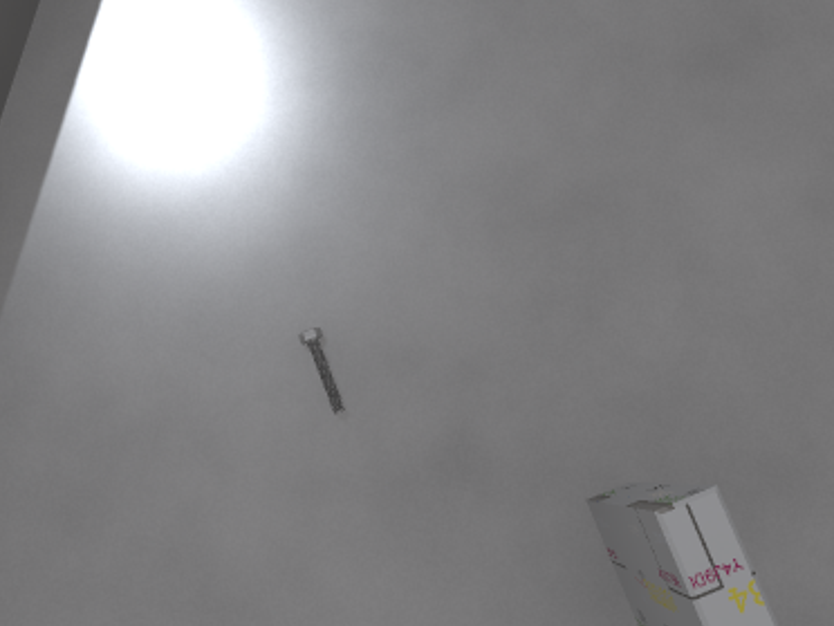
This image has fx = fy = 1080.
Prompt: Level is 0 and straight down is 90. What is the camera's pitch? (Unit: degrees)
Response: 82

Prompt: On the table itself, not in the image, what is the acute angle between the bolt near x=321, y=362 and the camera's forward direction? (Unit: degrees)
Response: 18

